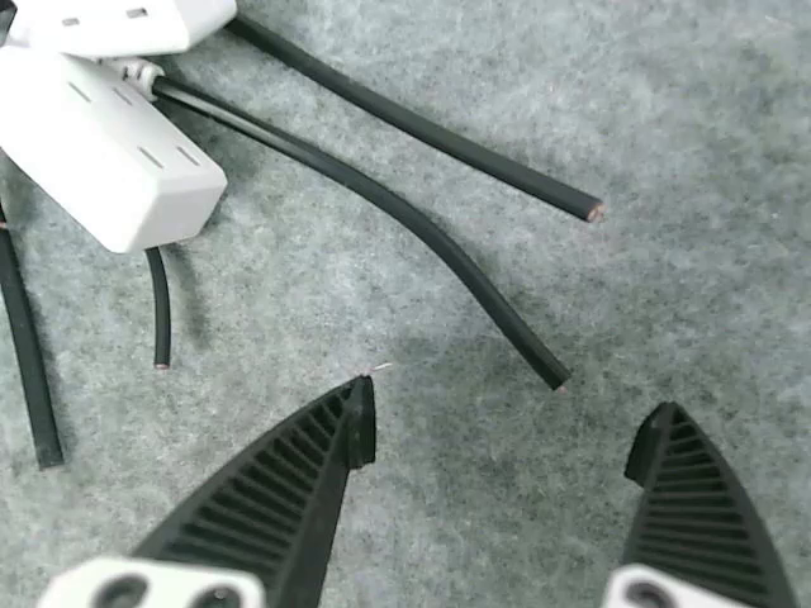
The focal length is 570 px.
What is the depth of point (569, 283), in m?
0.143
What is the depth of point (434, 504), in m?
0.141
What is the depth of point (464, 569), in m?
0.140
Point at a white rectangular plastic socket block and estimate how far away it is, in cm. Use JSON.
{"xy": [108, 157], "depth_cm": 13.3}
